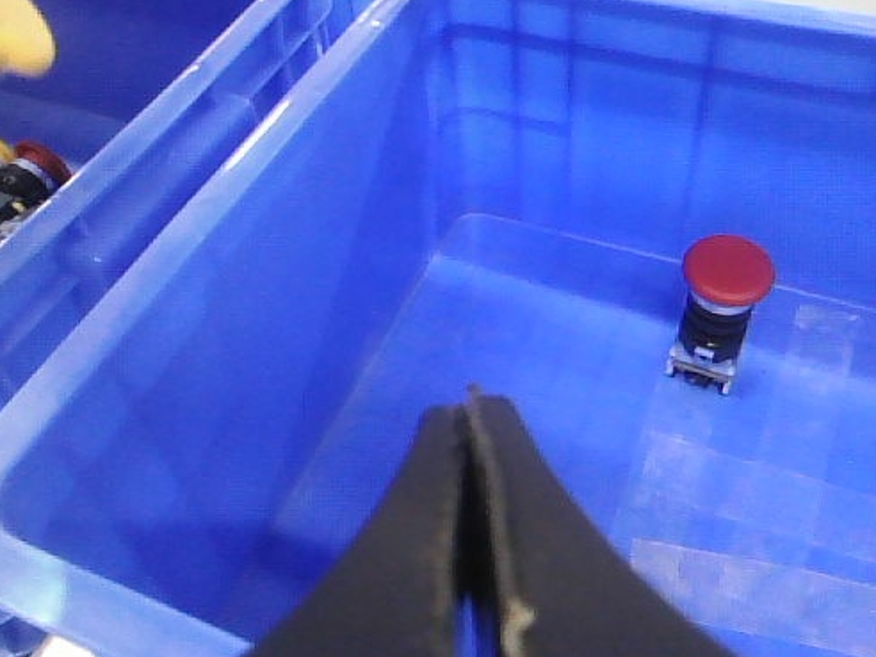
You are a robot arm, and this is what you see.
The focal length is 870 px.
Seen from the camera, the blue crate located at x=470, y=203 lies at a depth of 51.6 cm.
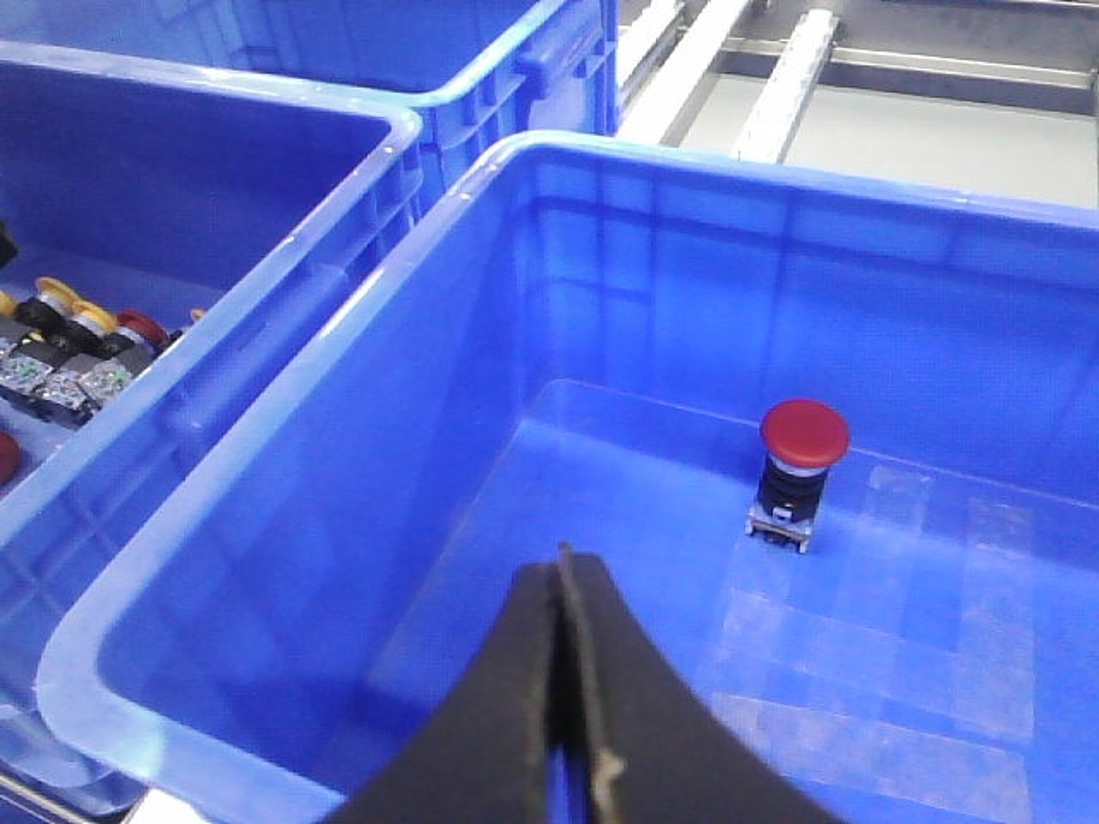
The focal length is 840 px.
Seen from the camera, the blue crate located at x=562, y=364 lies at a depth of 51.3 cm.
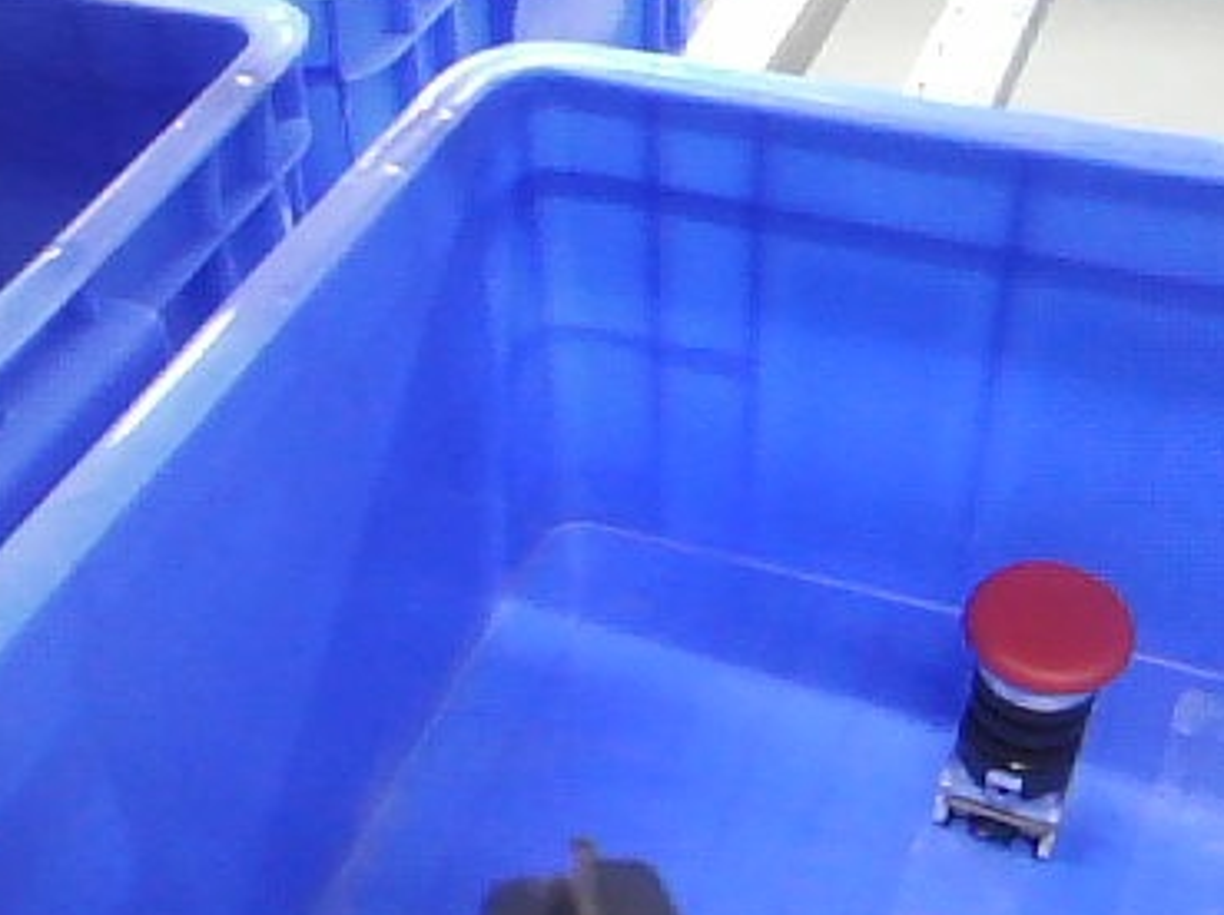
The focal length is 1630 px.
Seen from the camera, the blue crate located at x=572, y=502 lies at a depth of 51.5 cm.
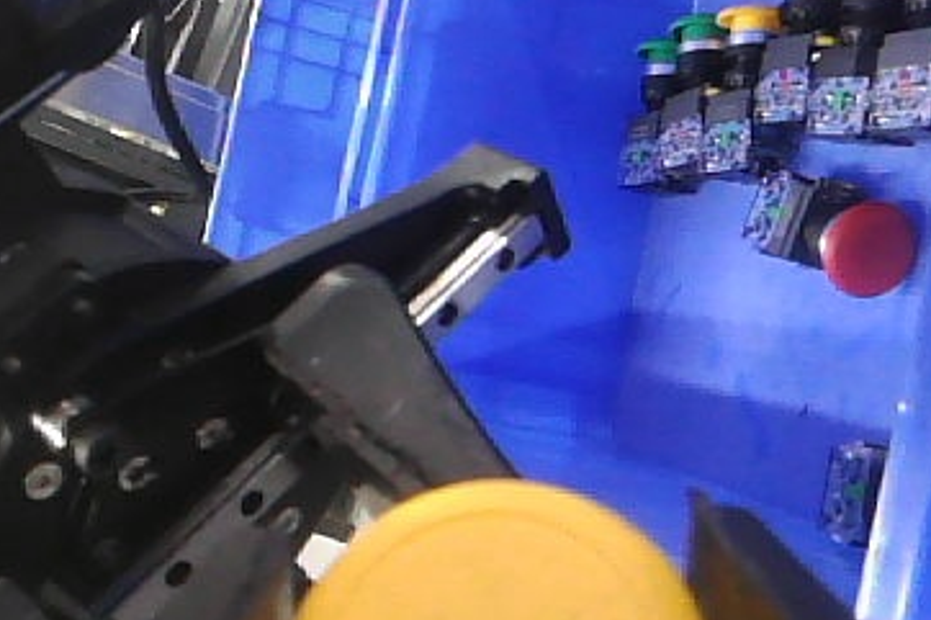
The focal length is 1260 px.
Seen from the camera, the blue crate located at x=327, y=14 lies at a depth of 104.1 cm.
